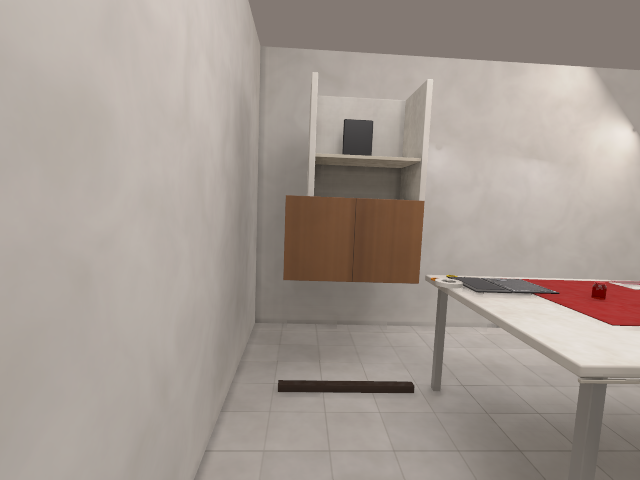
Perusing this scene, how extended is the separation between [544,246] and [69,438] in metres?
3.98

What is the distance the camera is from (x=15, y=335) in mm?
527

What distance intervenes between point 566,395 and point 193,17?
2.98 m

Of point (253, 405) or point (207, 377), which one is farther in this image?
point (253, 405)

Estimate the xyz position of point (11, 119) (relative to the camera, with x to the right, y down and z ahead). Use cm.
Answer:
(-44.6, -17.4, 50.7)

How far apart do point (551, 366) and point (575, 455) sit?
1.93 metres

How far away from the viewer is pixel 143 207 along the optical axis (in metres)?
0.94

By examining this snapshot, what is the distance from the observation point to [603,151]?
346.2 cm

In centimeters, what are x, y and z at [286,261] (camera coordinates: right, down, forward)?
(-20.5, 13.1, 214.4)

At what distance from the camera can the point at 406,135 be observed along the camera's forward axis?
2665 mm

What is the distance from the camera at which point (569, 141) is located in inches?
135.19

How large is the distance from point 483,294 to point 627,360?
769 mm

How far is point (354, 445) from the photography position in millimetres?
1757

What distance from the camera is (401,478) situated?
5.105ft

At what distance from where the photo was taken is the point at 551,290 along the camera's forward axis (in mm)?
1899

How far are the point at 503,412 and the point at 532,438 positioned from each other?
233mm

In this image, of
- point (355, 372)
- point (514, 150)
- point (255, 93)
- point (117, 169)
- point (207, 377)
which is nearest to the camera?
point (117, 169)

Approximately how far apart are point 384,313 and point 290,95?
2290 millimetres

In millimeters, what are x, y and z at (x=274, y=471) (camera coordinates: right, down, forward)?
(-203, 1035, 1568)

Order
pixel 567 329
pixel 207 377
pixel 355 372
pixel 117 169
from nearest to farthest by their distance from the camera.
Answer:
pixel 117 169
pixel 567 329
pixel 207 377
pixel 355 372

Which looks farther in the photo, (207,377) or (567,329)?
(207,377)

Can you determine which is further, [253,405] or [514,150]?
[514,150]

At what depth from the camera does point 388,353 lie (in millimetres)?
2868
